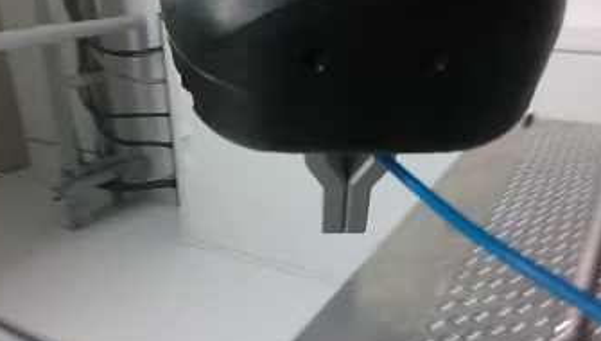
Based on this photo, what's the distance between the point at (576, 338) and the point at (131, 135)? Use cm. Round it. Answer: 193 centimetres
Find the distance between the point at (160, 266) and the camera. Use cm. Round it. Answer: Maybe 166 centimetres.
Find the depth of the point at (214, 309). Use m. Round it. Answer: 1.45 metres from the camera.
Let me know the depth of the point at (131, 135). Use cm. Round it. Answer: Maybe 204 centimetres.
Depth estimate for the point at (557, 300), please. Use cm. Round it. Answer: Around 33 centimetres.
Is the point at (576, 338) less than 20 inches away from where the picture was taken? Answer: Yes
